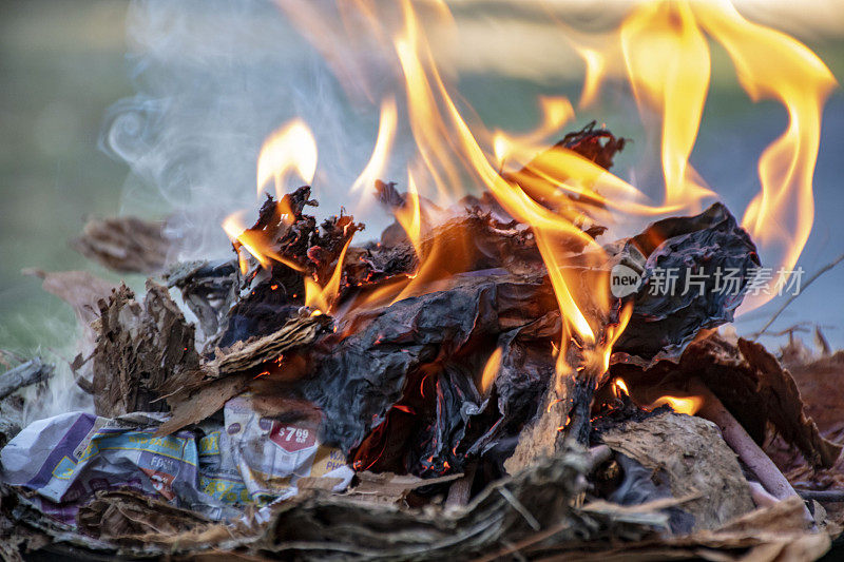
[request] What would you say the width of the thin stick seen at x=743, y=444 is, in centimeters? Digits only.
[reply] 1.2
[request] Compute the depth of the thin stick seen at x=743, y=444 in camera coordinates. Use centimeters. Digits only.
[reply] 50.8
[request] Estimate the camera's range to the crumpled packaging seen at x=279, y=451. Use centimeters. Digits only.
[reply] 49.3
